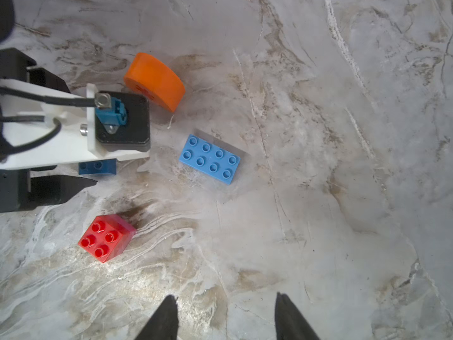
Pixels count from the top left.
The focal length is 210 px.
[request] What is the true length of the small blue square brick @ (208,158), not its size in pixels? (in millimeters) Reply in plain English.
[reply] It comes to about 64 mm.
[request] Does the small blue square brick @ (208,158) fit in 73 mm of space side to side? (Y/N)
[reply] Y.
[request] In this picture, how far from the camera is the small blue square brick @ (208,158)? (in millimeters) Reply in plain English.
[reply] About 241 mm from the camera.
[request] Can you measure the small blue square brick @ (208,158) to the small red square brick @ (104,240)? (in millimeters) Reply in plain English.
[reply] Best guess: 129 mm.
